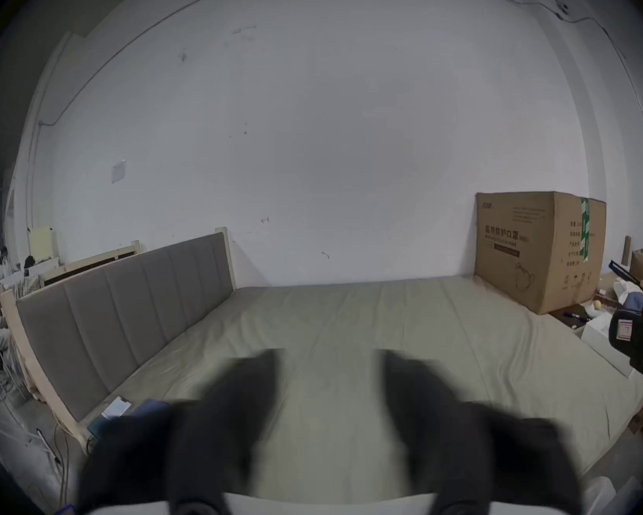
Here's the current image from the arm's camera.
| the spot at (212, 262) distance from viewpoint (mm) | 1077 |
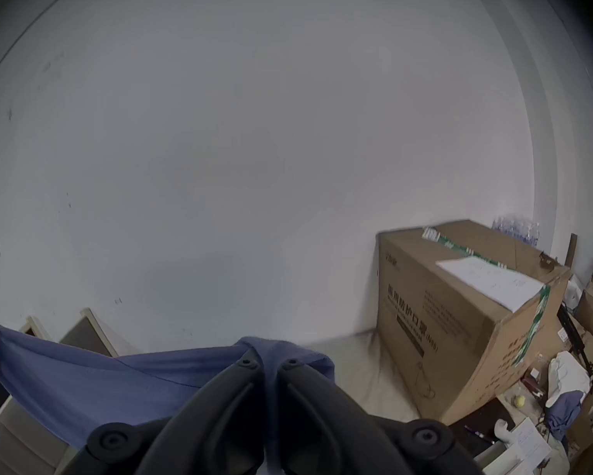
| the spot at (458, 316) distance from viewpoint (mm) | 432 |
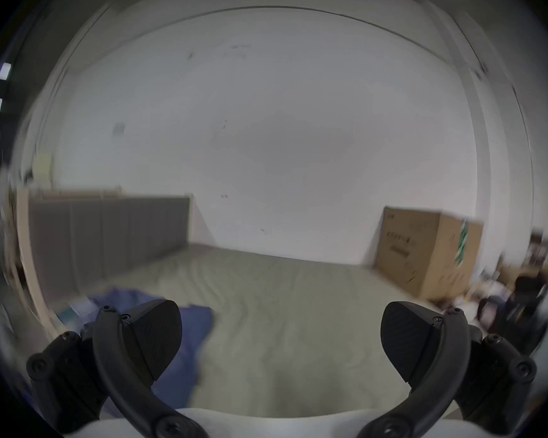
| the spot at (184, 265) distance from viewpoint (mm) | 882 |
